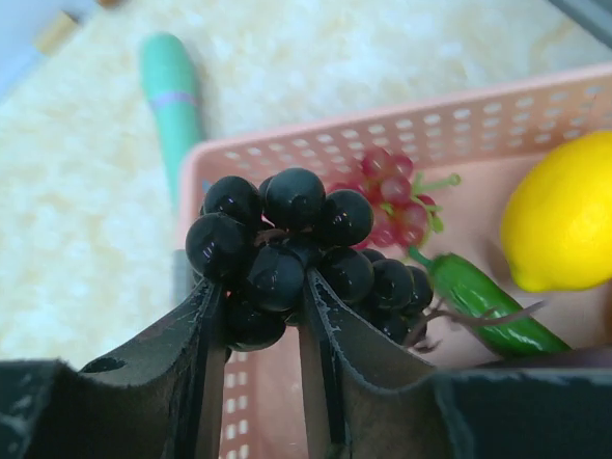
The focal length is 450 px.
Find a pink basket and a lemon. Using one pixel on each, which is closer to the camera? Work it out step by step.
Pink basket: at (479, 134), depth: about 25.8 cm
Lemon: at (586, 201), depth: about 20.7 cm
Comparison: 20.7 < 25.8
Closer: lemon
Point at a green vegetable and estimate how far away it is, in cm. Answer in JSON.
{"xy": [520, 339], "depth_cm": 23.2}
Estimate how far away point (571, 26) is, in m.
0.293
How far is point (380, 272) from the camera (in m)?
0.152
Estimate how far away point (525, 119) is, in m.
0.243
